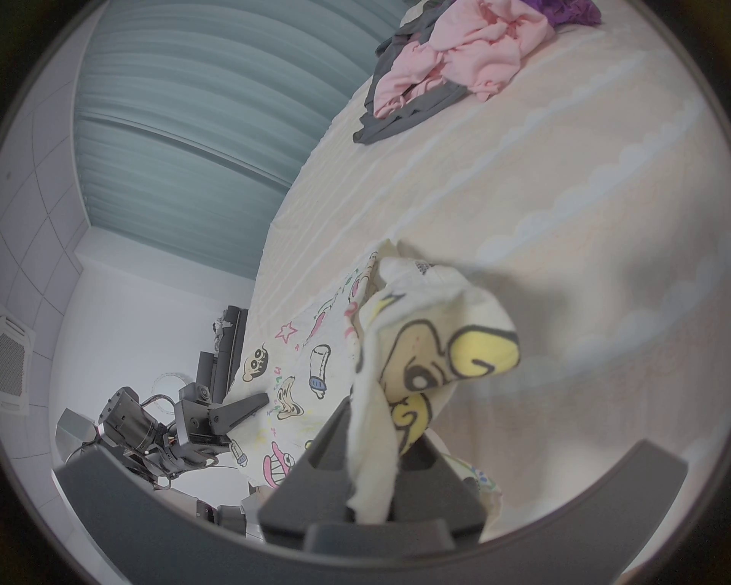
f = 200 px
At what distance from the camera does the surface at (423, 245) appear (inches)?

6.4 in

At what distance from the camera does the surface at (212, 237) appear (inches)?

70.5 in

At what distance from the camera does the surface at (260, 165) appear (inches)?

50.2 in

